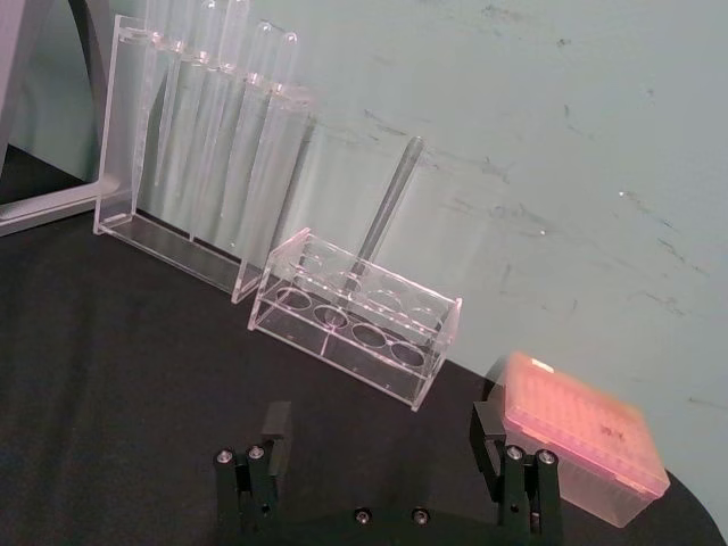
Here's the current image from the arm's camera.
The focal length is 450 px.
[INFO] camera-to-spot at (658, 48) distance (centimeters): 30
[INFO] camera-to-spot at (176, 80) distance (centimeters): 41
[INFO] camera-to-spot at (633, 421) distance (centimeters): 36
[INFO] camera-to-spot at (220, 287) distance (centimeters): 40
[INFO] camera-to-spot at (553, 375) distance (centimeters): 38
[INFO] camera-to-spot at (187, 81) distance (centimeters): 41
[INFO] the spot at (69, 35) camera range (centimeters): 44
